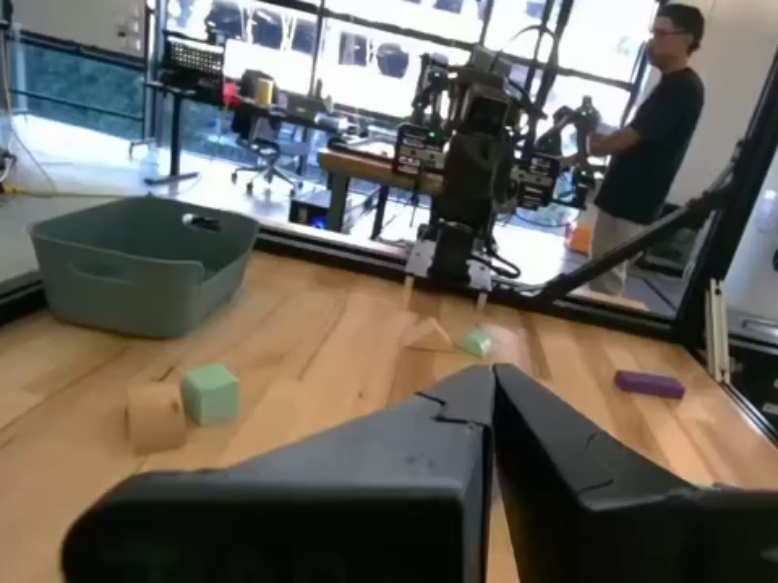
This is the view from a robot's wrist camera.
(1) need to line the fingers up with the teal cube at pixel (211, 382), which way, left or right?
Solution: Pretty sure it's left.
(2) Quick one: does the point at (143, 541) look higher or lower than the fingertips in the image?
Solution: The point at (143, 541) is lower in the image.
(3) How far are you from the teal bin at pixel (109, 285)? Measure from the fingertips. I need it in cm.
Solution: Around 43.1 cm to the teal bin at pixel (109, 285).
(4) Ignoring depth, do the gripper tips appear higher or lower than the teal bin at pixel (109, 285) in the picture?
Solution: The gripper tips are lower in the picture.
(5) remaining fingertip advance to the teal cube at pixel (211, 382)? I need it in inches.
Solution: 9.1 in in the pointing direction.
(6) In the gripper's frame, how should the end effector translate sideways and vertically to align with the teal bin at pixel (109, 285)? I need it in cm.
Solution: Aligning the claw with the teal bin at pixel (109, 285) in the gripper's frame takes 28.6 cm to the left and 8.3 cm down.
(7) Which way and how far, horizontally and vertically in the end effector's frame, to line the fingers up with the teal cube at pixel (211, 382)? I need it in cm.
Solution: To line the gripper up with the teal cube at pixel (211, 382) in its own frame, it should move 17.4 cm to the left and 12.9 cm down.
